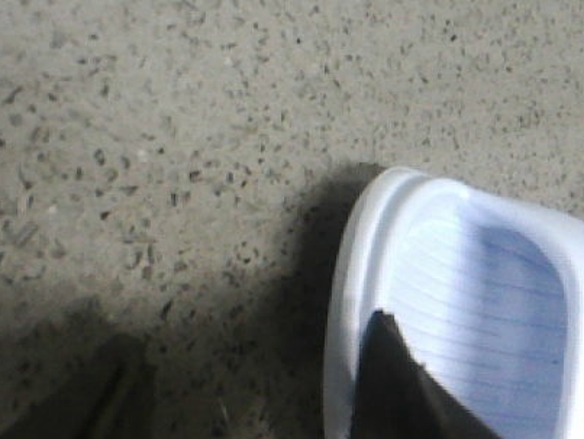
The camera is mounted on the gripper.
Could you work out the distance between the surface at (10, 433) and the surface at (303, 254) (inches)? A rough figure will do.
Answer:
3 inches
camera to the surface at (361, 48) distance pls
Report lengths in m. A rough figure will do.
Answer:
0.18 metres
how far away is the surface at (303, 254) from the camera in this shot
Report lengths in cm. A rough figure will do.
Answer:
16 centimetres
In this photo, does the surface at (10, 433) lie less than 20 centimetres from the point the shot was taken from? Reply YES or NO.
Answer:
YES
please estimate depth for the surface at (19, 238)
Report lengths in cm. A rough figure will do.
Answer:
12 centimetres
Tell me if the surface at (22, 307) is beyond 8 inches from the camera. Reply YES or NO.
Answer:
NO
